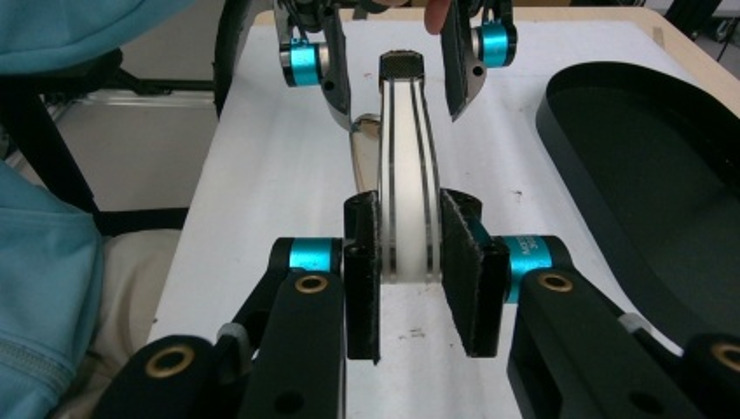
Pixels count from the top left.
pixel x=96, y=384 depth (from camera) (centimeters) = 35.9
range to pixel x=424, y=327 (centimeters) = 23.3
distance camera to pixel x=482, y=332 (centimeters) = 7.5
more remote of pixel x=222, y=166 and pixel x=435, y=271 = pixel x=222, y=166
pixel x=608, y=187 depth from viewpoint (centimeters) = 30.8
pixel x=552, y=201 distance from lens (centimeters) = 29.9
